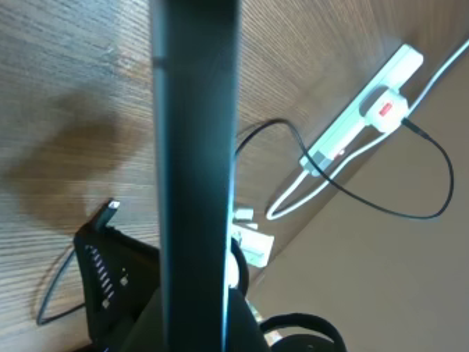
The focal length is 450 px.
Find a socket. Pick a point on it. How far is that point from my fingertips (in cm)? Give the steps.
Where the fingertips would meet: pixel (193, 311), depth ≈ 9.5 cm
Socket: pixel (407, 60), depth ≈ 56.6 cm
Forward = object depth − fingertip depth = 56.6 − 9.5 = 47.1 cm
Right of the fingertips ≈ 26.4 cm
Down from the fingertips ≈ -14.9 cm
Distance = √(forward² + right² + down²) = √(47.1² + 26.4² + (-14.9)²) = 56.0 cm
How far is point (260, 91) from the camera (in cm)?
38.0
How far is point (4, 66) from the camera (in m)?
0.195
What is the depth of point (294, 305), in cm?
99.0
